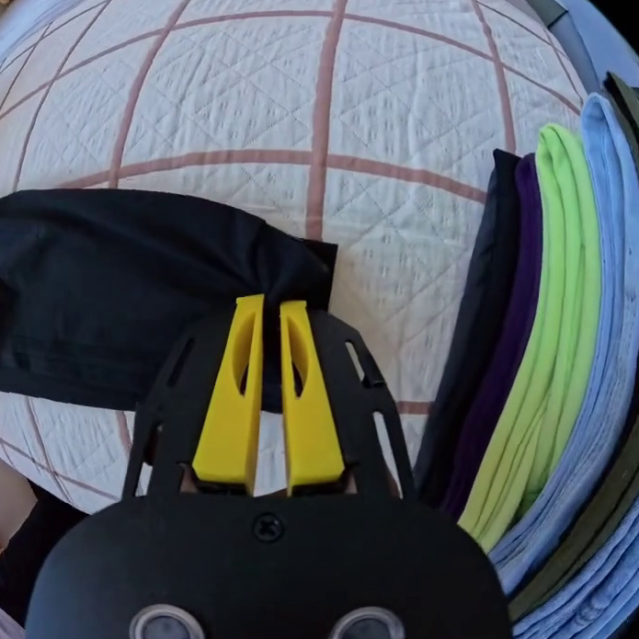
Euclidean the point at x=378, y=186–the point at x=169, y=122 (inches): 7.2
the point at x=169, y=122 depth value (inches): 6.2
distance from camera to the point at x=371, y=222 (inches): 7.3
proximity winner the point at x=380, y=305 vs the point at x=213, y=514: point at x=213, y=514
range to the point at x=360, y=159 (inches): 6.9
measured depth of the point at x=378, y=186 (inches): 7.1
